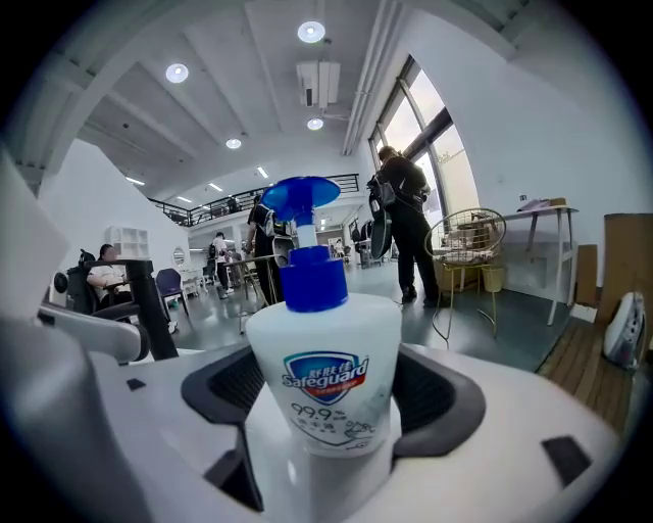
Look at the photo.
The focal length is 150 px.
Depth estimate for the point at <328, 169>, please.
5.626 m
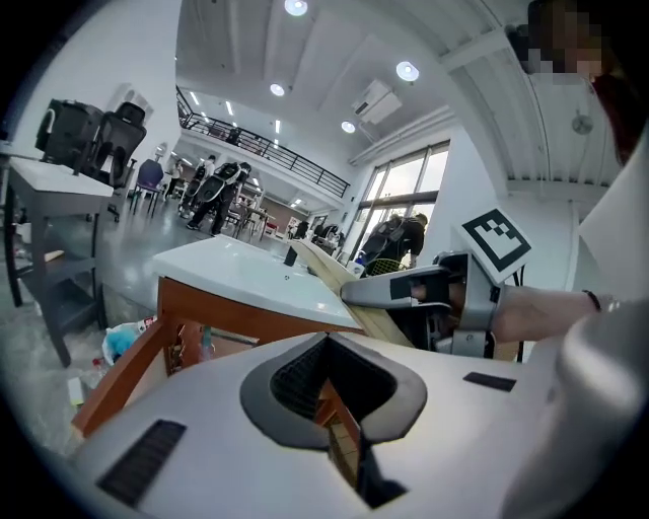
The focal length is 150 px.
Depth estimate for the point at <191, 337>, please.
0.392 m
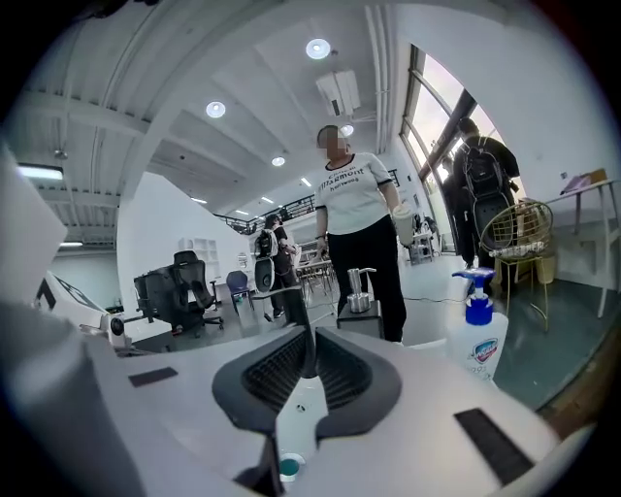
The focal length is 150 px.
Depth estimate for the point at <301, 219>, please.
6.283 m
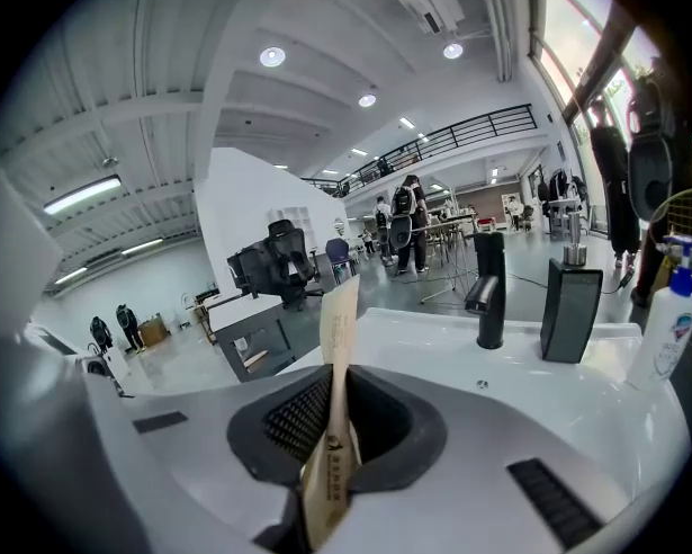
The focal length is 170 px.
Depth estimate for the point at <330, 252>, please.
2.951 m
